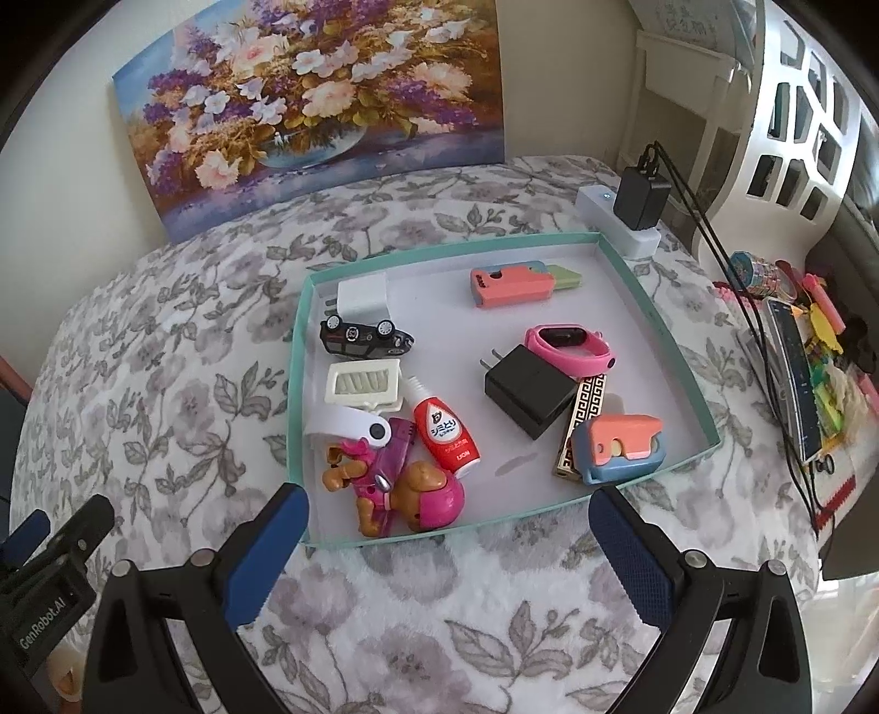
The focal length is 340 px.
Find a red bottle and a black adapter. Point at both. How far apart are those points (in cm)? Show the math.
Red bottle: pixel (444, 432), depth ≈ 20.8 cm
Black adapter: pixel (532, 390), depth ≈ 20.9 cm
Offset across the image ≈ 6.2 cm
Depth offset = 20.9 − 20.8 = 0.1 cm
Straight-line distance = √(offset across the image² + depth offset²) = √(6.2² + 0.1²) = 6.2 cm
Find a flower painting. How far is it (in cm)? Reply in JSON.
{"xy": [242, 142], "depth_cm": 33.1}
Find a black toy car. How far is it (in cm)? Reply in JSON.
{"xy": [383, 340], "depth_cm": 23.6}
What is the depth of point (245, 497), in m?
0.21
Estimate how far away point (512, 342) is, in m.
0.26
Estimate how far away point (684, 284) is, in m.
0.30
